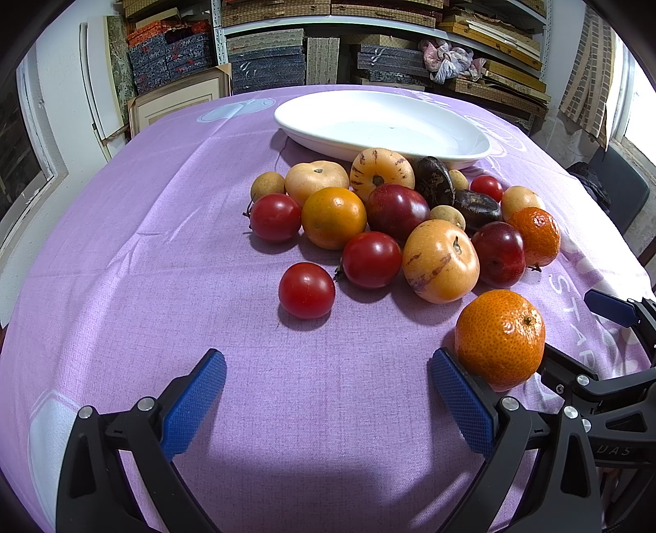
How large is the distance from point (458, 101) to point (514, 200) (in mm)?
610

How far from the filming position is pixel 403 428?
0.096 metres

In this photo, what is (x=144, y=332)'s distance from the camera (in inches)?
4.76

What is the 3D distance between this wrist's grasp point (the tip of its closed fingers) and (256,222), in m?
0.082

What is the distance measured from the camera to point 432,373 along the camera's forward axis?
109 mm

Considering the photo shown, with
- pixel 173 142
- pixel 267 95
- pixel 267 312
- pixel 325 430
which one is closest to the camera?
pixel 325 430

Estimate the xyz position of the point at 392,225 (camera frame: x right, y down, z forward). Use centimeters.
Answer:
(3.5, -3.0, 13.7)

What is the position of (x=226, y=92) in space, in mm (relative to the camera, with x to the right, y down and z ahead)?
(-522, -947, 937)

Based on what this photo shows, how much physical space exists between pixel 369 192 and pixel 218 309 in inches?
5.01

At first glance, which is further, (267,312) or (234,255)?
(234,255)

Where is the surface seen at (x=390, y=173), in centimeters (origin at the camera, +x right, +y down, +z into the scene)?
(4.0, -7.1, 15.5)

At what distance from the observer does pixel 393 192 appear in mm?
137

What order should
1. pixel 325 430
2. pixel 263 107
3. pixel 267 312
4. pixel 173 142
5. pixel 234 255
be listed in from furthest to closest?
pixel 263 107 > pixel 173 142 > pixel 234 255 > pixel 267 312 > pixel 325 430

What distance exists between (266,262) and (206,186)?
0.414 ft

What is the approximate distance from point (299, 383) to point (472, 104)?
854mm

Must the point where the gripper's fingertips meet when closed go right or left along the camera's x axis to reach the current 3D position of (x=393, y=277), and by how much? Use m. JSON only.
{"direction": "right", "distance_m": 0.033}

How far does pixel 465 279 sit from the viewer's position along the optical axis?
10.9 cm

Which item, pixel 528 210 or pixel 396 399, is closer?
pixel 396 399

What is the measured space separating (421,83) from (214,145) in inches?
51.79

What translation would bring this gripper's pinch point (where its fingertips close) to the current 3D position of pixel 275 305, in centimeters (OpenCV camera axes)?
(-2.9, -2.0, 0.4)

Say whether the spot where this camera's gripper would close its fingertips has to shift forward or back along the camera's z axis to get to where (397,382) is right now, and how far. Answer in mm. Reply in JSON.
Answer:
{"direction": "back", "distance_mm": 21}

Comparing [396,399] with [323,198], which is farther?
[323,198]

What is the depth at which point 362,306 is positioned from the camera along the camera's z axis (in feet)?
0.440

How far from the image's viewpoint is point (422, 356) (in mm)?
117

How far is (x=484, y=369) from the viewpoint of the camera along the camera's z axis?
84mm

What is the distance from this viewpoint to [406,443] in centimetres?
9.1
